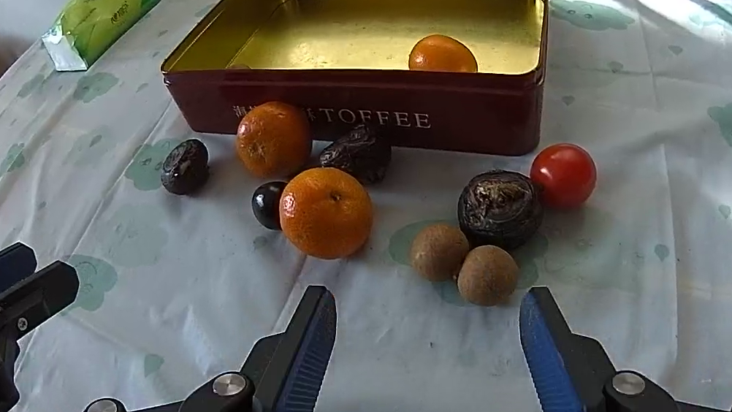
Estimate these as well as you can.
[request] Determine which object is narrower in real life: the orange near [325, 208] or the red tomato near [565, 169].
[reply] red tomato
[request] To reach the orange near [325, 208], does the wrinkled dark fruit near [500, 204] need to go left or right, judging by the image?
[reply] left
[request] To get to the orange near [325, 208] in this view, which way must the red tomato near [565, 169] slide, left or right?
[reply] left
